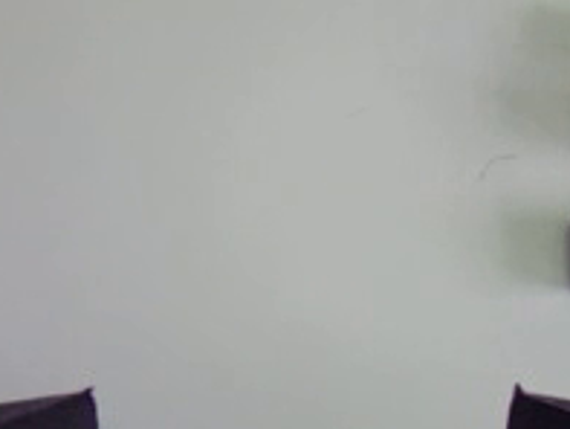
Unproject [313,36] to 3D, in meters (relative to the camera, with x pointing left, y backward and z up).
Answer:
(-0.013, -0.289, 0.080)

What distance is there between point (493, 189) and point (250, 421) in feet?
0.458

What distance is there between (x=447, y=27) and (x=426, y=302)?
0.413 feet

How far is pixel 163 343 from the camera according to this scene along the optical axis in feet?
0.859

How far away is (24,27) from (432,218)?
214mm

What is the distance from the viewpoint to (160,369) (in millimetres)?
260

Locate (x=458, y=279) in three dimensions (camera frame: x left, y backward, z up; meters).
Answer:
(-0.071, -0.263, -0.026)

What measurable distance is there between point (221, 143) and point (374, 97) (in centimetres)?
6.9

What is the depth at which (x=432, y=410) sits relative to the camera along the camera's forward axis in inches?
9.90

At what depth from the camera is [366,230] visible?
0.882 feet

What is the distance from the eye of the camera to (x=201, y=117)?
283 mm

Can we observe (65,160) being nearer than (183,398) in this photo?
No

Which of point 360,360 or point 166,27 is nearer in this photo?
point 360,360

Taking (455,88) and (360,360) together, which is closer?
(360,360)

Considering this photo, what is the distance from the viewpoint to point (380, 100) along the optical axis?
0.923 feet

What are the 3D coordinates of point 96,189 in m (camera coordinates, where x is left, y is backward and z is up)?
(0.082, -0.277, 0.011)

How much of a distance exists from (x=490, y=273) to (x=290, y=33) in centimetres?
13.7

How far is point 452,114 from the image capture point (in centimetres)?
27.9

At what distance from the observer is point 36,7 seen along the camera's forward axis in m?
0.300

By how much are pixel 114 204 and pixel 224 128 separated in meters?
0.057

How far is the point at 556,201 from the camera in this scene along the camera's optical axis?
0.268m
